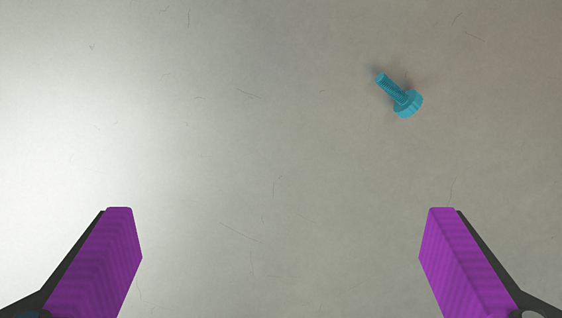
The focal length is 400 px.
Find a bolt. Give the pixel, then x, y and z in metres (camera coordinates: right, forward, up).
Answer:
(403, 99), at (0.059, 0.193, 0.029)

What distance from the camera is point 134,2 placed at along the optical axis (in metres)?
0.175

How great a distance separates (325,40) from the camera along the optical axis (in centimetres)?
18.7

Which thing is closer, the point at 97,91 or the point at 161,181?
the point at 97,91

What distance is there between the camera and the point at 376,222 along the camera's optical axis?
24.1 cm

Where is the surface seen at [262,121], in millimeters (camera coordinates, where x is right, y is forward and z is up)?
(-9, 205, 19)

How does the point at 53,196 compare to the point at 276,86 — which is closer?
the point at 276,86

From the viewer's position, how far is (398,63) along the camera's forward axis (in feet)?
0.636

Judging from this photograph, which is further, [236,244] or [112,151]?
[236,244]

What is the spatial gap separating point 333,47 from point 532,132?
0.397 ft

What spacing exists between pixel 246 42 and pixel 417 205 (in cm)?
13.6

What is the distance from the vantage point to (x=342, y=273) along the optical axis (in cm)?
26.0

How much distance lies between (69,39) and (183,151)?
2.89 inches

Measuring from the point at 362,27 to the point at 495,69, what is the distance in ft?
0.235

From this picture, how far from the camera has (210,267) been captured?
25.2cm

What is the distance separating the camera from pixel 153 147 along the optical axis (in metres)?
0.209

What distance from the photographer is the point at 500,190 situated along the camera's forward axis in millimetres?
234

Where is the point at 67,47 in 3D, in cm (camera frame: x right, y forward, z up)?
(-9.8, 18.2, 5.1)
